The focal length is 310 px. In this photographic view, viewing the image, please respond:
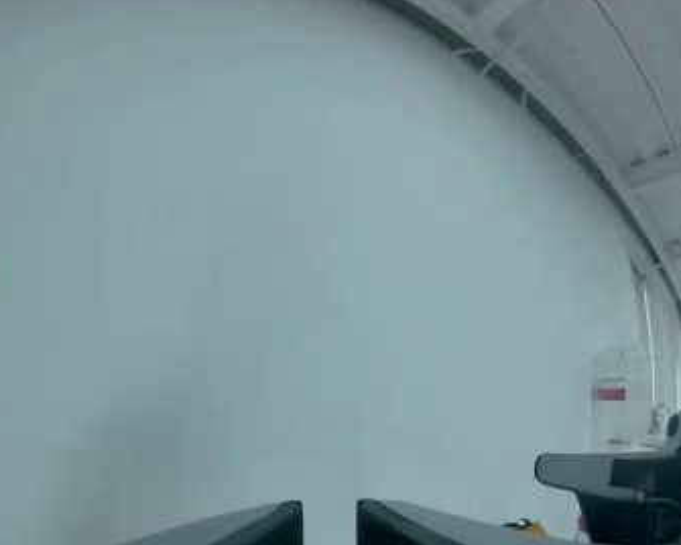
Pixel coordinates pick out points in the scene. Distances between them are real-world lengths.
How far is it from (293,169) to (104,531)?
0.80 meters

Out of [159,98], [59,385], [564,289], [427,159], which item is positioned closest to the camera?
[59,385]

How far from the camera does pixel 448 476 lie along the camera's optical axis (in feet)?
2.06

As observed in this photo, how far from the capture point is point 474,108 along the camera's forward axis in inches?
49.92

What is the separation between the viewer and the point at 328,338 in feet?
2.00

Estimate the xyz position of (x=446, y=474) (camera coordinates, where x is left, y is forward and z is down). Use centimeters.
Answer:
(-27.2, 62.7, 48.8)

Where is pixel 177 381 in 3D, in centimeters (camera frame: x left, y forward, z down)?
(27.5, 45.2, 17.2)

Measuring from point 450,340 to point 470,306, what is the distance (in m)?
0.14

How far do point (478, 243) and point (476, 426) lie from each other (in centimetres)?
56.2

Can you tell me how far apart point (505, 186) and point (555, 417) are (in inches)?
35.83

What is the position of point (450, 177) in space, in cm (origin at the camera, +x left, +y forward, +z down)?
(-35.2, 99.2, -31.6)

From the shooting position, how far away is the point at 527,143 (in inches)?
57.15

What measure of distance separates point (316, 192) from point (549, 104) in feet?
5.30

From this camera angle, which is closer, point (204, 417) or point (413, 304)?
point (204, 417)

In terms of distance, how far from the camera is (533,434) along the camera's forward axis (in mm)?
828

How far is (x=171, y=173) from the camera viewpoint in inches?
22.54

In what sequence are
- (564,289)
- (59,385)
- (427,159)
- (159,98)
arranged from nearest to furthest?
(59,385) < (159,98) < (427,159) < (564,289)

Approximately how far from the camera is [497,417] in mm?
766

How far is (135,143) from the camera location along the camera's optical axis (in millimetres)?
557

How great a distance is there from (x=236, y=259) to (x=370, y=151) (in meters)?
0.50

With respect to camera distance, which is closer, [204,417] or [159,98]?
[204,417]

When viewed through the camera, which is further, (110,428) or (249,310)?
(249,310)

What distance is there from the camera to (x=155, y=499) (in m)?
0.36
